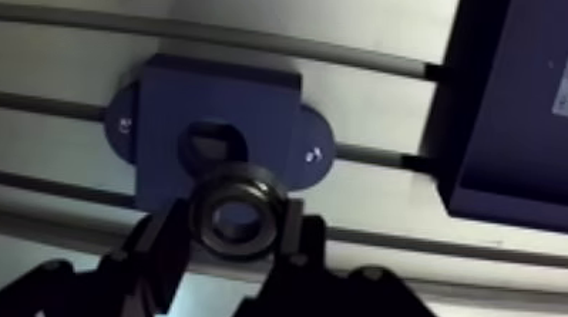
(1) Guess how far the point at (134, 58) is from the lens. Use a full sentence.
Solution: The distance between the lens and the point at (134, 58) is 0.265m.
(2) Guess how far the point at (563, 88) is from the lens. Use a full sentence.
Solution: The distance between the lens and the point at (563, 88) is 0.254m.
(3) Guess how far the point at (79, 100) is from the lens. Use a full sentence.
Solution: The distance between the lens and the point at (79, 100) is 0.276m.
